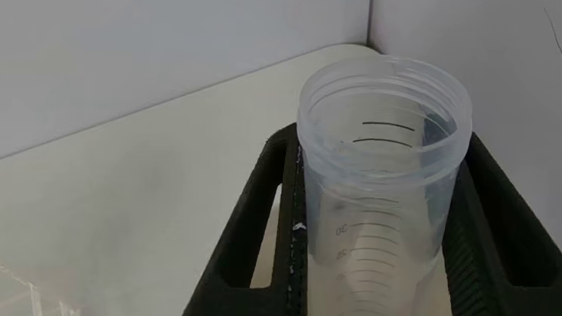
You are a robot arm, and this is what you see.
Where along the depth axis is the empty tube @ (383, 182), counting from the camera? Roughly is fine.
Close to 9 centimetres.
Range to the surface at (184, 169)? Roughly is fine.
Its depth is about 26 centimetres.
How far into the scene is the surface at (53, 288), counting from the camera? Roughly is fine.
About 24 centimetres from the camera.
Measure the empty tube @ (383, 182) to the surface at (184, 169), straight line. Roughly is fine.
~18 centimetres
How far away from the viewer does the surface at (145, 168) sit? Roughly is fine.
The surface at (145, 168) sits about 27 centimetres away.
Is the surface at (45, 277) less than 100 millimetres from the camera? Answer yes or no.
No.
